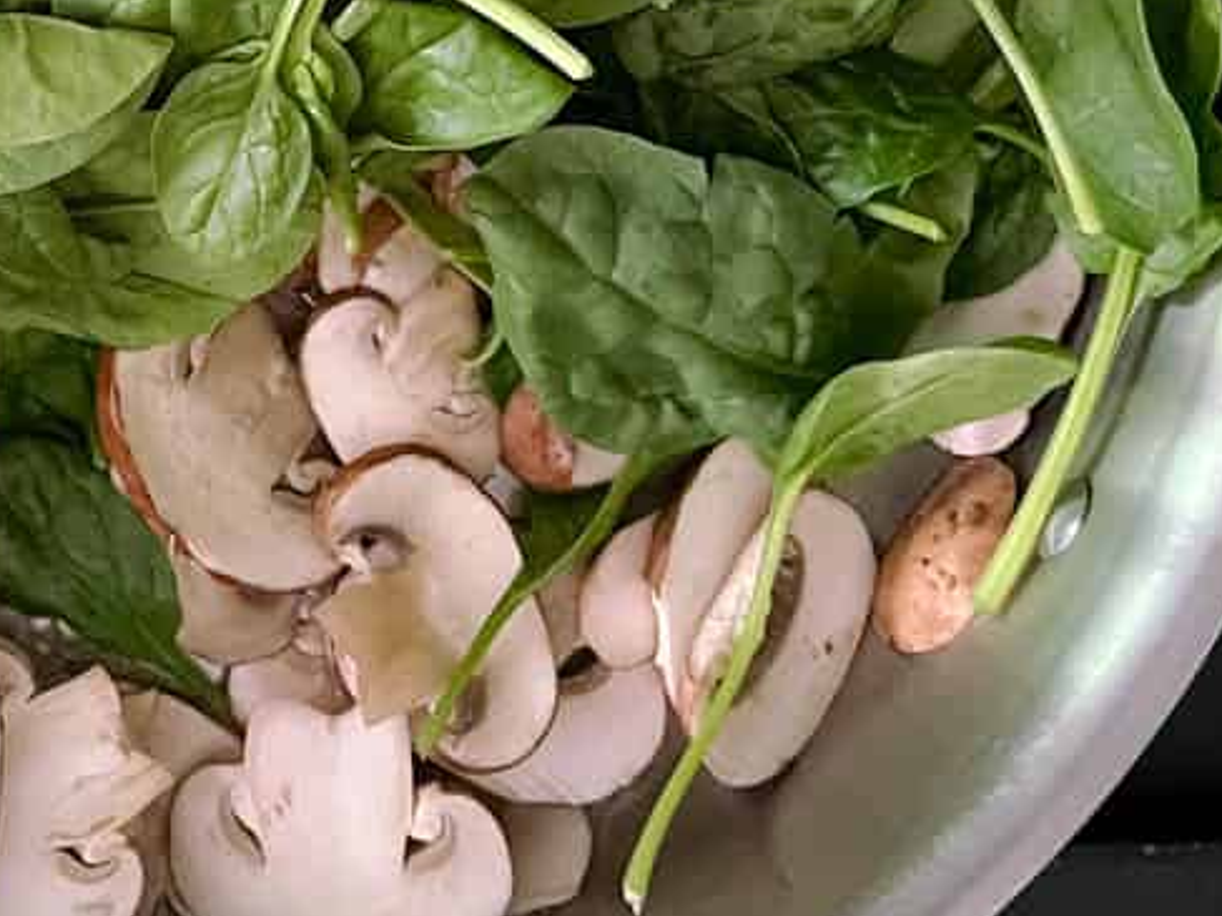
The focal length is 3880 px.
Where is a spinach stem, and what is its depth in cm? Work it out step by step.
Pixel: (716, 693)
Edges: (628, 912), (804, 478)
Apparent span = √((804 − 628)² + (912 − 478)²) = 468 px
True span ≈ 6.5 cm
Depth = focal length × true span / apparent span = 3880 × 6.5 / 468 = 53.9 cm
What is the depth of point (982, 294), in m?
0.565
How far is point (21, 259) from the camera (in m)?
0.542
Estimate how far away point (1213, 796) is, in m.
0.585
